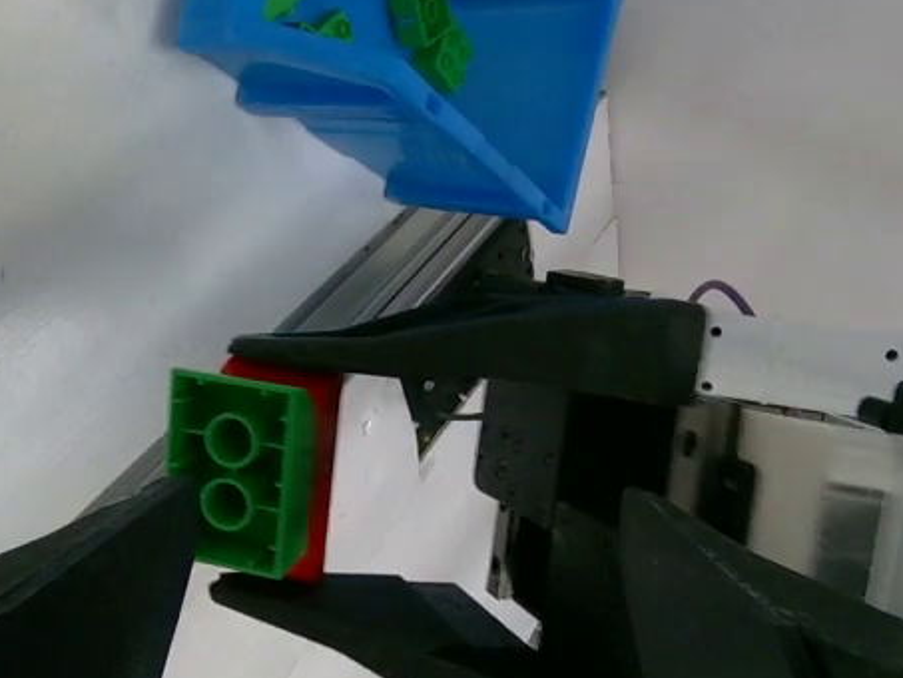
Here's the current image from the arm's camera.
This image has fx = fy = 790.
Prompt: If the photo is rotated 180 degrees, on which side of the green lego @ <419, 6> does the square green plastic brick @ <242, 435> appear, left or right?
Response: right

Prompt: Is the square green plastic brick @ <242, 435> neither right of the centre nor in the exact middle of the photo?
Response: yes

